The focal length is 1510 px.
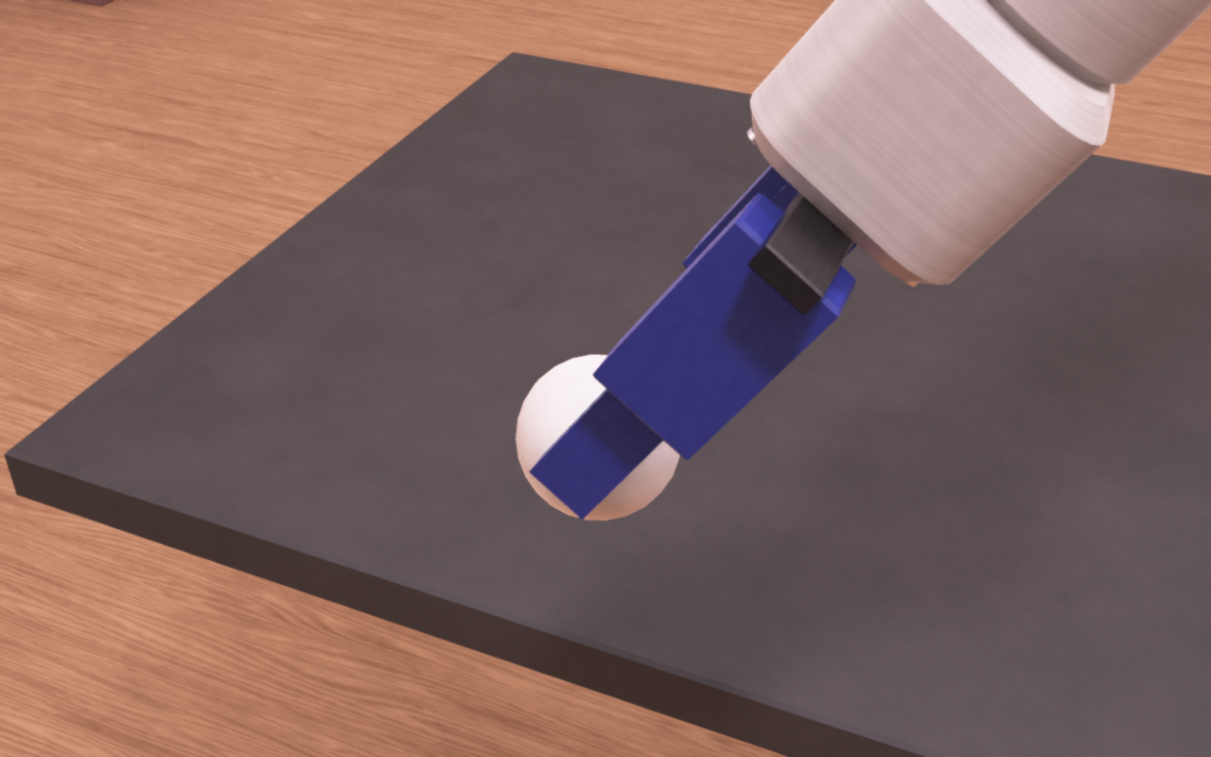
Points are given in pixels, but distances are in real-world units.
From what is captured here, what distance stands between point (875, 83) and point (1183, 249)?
2.220 ft

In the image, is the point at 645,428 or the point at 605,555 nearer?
the point at 645,428

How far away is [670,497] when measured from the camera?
70.7 centimetres

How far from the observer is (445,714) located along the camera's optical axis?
1.495 m

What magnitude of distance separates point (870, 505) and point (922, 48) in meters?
0.453

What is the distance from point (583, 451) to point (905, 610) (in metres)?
0.350

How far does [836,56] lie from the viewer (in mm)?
275

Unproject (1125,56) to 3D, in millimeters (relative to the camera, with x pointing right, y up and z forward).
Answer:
(93, 58, 269)

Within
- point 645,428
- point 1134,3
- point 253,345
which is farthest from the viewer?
point 253,345

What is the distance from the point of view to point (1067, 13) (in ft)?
0.860

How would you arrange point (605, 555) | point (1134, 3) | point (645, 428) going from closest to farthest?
point (1134, 3), point (645, 428), point (605, 555)

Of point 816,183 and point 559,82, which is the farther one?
point 559,82

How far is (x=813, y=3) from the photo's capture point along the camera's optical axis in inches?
118.32

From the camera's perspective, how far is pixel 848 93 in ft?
0.903

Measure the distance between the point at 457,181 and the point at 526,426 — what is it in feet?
2.082

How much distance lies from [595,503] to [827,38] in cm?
11.6

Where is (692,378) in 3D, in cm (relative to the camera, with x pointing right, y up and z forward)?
(1.7, 0.0, 30.0)

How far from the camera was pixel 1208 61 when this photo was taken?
9.014 ft

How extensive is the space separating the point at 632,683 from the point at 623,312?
263 millimetres

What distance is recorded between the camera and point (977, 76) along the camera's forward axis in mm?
266

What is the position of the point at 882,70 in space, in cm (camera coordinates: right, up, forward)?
(5.0, 5.5, 27.1)

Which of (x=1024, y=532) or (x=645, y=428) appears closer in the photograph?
(x=645, y=428)

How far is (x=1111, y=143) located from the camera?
248.6cm
